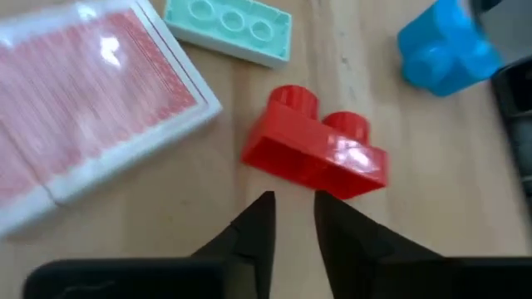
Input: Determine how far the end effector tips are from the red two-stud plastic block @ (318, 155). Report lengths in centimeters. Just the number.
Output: 2.1
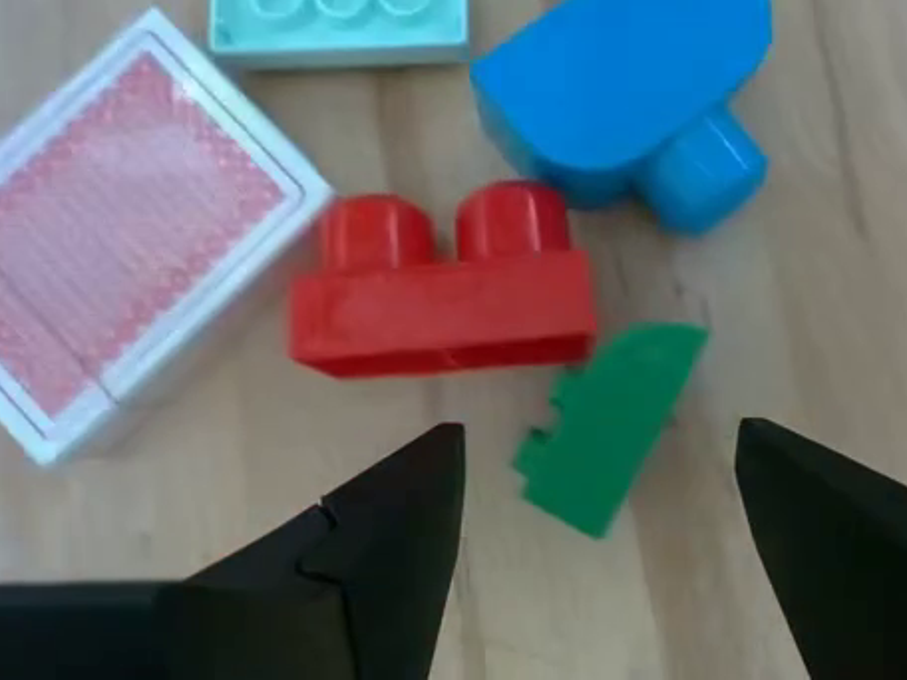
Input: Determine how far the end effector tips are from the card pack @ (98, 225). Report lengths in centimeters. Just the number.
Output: 12.6
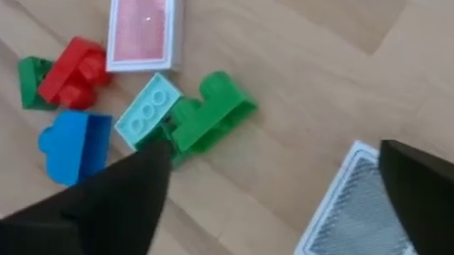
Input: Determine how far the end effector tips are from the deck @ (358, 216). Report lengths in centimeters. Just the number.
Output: 13.9
